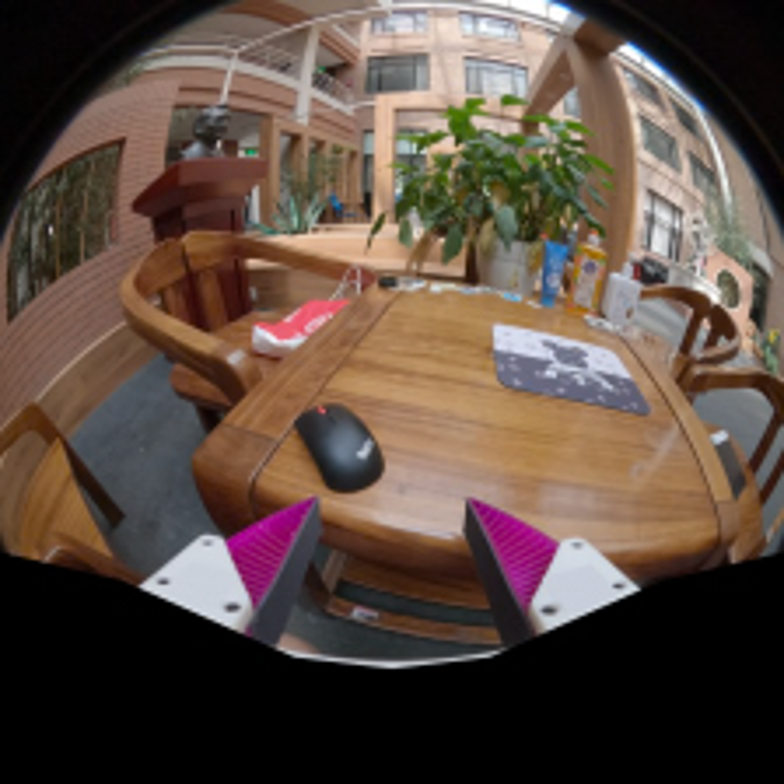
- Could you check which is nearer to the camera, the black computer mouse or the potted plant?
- The black computer mouse
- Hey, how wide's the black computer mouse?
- 50 mm
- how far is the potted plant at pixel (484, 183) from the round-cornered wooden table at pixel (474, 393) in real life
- 924 mm
